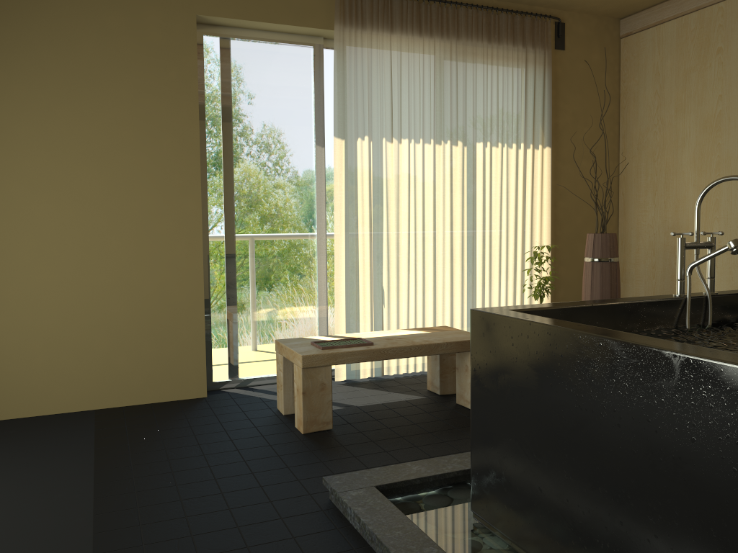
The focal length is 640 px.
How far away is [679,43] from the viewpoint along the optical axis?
4557 millimetres

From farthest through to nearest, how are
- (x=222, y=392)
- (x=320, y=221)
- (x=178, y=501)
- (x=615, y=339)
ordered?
(x=320, y=221) → (x=222, y=392) → (x=178, y=501) → (x=615, y=339)

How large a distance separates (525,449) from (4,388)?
2946 mm

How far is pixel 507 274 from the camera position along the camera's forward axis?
4715mm

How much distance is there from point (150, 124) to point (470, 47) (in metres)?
2.25

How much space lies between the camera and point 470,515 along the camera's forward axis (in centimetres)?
225

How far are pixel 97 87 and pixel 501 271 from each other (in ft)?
9.59

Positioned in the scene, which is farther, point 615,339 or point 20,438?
point 20,438

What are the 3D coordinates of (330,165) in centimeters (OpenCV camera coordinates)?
(-26, -69, 439)

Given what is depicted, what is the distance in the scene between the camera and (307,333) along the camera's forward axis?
4.35 meters

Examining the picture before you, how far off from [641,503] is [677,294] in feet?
3.94

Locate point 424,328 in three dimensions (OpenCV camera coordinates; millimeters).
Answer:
(343, 385, 3971)

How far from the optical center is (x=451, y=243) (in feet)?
14.8

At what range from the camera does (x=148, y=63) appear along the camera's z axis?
372 cm

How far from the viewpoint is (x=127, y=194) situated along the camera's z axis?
12.2 ft

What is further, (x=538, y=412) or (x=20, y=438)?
(x=20, y=438)

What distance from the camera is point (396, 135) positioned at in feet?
14.2

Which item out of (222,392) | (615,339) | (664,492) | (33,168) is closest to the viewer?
(664,492)

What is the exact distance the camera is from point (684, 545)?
4.57 feet

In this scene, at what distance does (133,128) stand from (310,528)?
255 cm

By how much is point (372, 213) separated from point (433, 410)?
1.40m

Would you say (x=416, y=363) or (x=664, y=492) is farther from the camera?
(x=416, y=363)

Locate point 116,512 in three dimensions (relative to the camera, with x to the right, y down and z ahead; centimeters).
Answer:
(-92, 90, 234)
